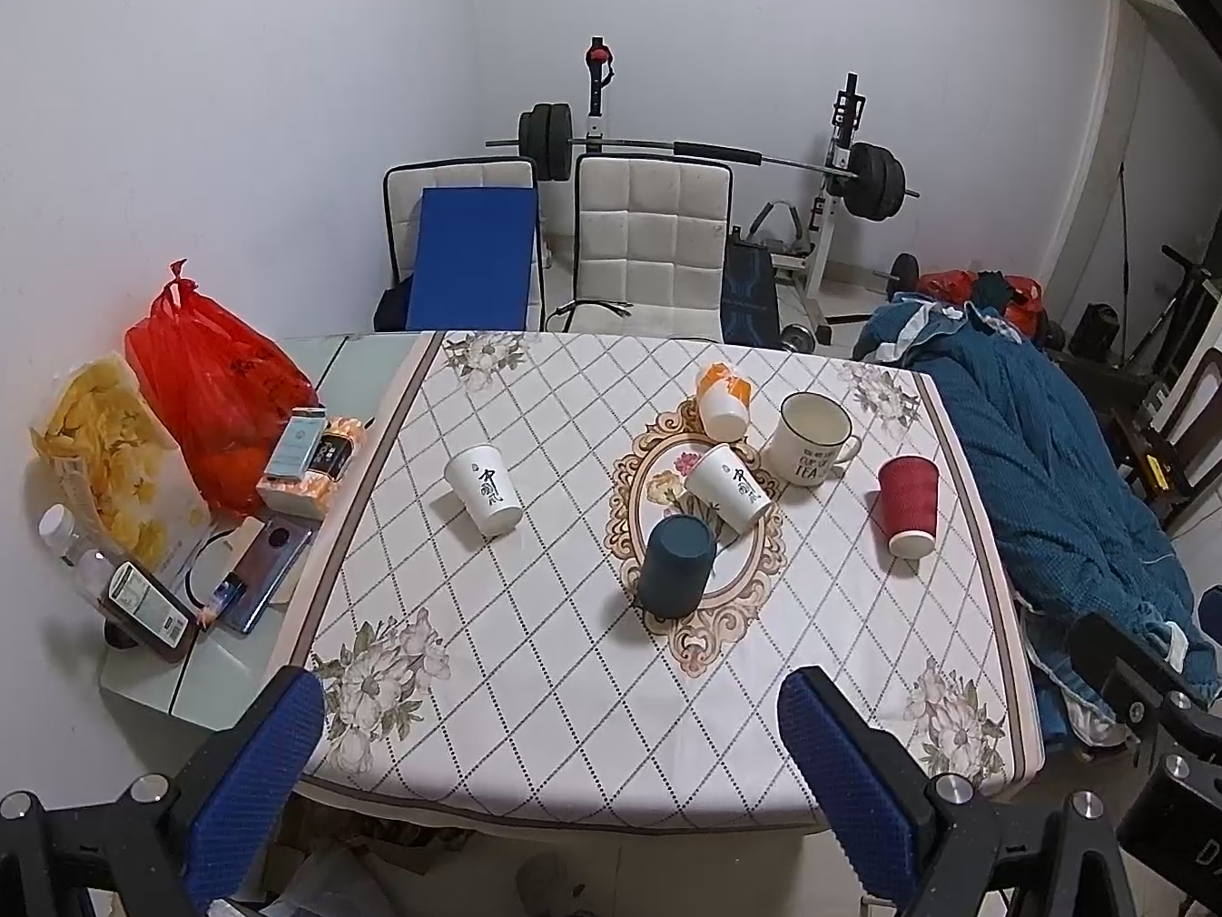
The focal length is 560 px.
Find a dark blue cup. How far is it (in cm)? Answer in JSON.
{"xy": [676, 567], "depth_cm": 49.5}
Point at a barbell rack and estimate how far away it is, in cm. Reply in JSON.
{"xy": [833, 162], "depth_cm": 166.3}
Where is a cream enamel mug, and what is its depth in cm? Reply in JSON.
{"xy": [809, 439], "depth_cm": 59.4}
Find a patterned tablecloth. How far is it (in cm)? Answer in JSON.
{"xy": [544, 670], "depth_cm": 53.1}
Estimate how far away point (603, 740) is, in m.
0.48
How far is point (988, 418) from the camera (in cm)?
123.1
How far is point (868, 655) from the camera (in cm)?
51.5
